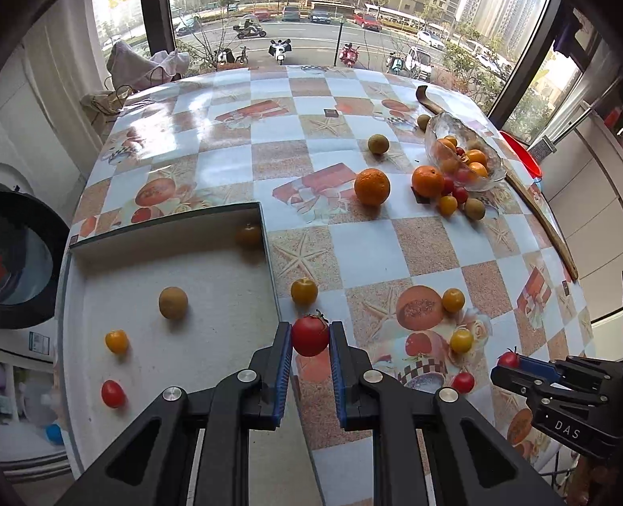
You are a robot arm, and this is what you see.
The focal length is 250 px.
* **measured depth of the red tomato @ (309, 335):** 11.2 centimetres
* **proximity winner the point at (172, 104) vs the counter @ (388, 253):** The counter @ (388, 253)
* **Distance (the point at (172, 104), the red tomato @ (309, 335)):** 42.9 centimetres
* **farther item, the tray @ (215, 286) vs the point at (380, 219):** The point at (380, 219)
* **nearer the camera, the point at (469, 176) or the point at (197, 359):** The point at (197, 359)
* **proximity winner the point at (102, 250) vs the point at (192, 78):** The point at (102, 250)
* **direct distance the tray @ (215, 286)–the counter @ (388, 253):** 15.7 centimetres
* **depth to the point at (286, 156):** 26.6 centimetres
